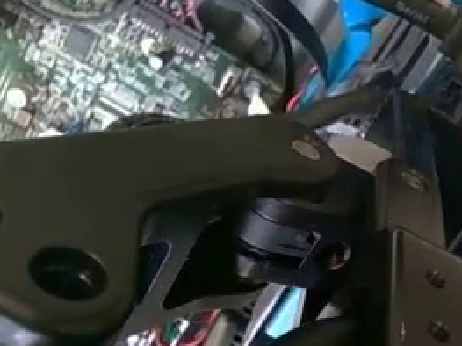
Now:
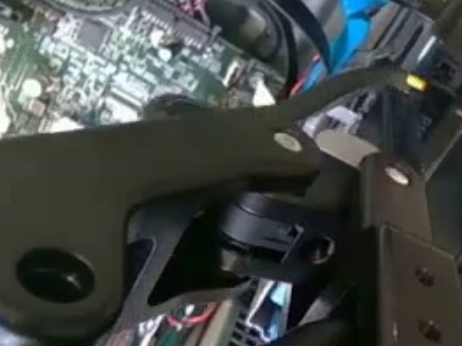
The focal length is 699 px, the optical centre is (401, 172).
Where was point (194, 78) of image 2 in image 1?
[186, 87]
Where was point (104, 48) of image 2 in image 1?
[92, 56]
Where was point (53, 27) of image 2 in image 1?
[38, 33]
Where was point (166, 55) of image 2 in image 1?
[156, 63]
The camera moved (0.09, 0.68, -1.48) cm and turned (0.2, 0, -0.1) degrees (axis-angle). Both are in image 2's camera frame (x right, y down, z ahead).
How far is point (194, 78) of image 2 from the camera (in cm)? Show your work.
Same point in image 1: (186, 87)
Lens distortion: small
With the camera's turn undone = (186, 87) rotated by (-0.2, 0, 0.1) degrees = (186, 89)
Shift in y = 89 − 78 = 11 px
Pixels from centre = 89 − 172 = -83 px
Depth = (focal length × move down − pixels from centre × move ahead) / shift = (699 × 0.68 − (-83) × (-1.48)) / 11 = (475.32 − 122.84) / 11 = 352.48 / 11 = 32.0 cm
